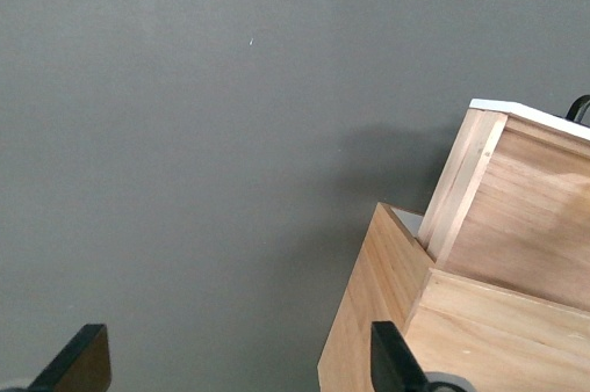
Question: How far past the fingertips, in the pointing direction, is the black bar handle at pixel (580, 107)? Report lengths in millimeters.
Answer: I'd say 234 mm.

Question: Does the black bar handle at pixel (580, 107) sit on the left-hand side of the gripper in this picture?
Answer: no

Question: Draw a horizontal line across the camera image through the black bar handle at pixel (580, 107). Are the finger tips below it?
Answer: Yes.

